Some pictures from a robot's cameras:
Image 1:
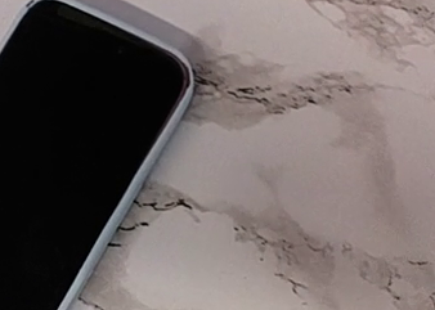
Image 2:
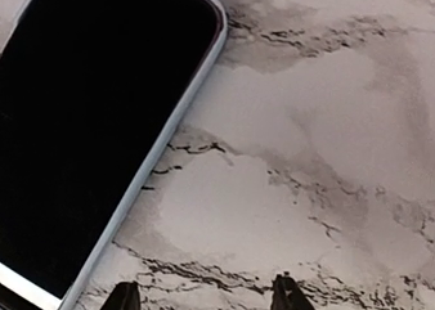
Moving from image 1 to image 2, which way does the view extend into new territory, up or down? down
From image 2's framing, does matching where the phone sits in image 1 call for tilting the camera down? no
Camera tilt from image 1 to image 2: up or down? down
